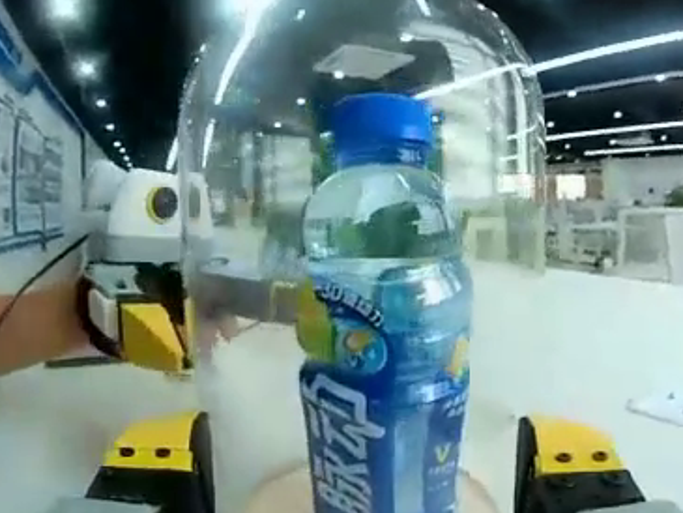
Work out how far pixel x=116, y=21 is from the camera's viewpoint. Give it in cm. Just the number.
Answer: 269.3
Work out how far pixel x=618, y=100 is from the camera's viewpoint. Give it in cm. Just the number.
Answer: 365.7
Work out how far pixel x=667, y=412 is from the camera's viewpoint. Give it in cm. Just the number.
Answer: 24.5
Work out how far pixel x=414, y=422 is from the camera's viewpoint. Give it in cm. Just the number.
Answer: 13.0
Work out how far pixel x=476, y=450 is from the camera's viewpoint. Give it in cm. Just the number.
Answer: 24.3
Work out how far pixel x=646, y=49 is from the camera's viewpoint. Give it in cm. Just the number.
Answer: 259.4
